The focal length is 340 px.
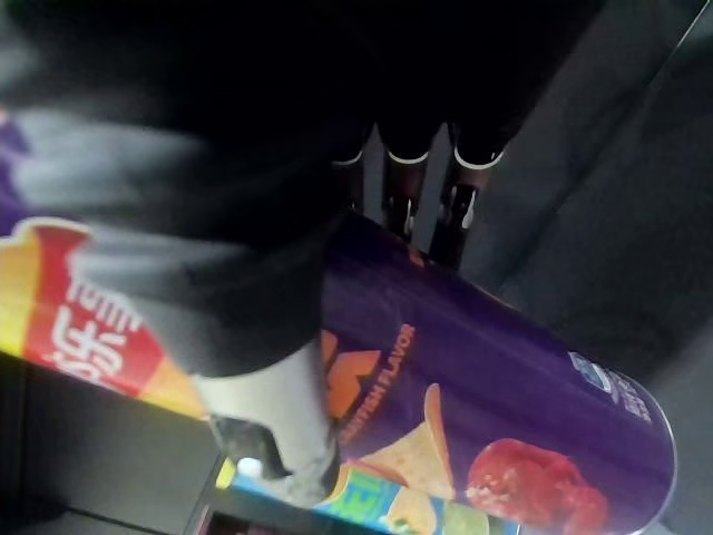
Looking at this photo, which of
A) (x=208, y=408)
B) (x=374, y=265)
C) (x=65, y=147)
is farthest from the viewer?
(x=374, y=265)

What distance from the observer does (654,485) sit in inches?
4.17

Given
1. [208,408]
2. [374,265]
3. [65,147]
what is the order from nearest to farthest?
[65,147], [208,408], [374,265]

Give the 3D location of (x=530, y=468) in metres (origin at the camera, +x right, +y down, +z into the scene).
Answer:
(0.051, 0.053, 0.093)

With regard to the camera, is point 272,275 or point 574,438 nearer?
point 272,275

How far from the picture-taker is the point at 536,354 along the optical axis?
9.8cm

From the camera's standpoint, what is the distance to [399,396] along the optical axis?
0.273ft

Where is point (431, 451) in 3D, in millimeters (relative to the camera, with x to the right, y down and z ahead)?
(22, 45, 88)

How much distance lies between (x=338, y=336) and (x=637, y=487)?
0.110 m

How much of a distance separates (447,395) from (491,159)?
6.8 cm

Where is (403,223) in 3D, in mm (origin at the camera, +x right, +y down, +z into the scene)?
(22, -22, 134)

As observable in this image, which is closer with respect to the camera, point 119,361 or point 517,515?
point 119,361

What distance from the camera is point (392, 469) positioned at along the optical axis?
0.090m

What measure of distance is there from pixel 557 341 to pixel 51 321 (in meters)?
0.132

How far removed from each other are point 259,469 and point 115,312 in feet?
0.138

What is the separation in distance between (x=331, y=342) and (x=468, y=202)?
2.77 inches

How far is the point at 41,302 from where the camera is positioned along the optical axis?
62 mm

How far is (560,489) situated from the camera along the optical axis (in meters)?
0.096

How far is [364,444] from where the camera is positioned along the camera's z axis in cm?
8.6

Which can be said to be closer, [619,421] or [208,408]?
[208,408]

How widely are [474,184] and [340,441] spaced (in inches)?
3.37

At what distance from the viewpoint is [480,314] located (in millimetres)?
95

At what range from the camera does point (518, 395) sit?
92 millimetres
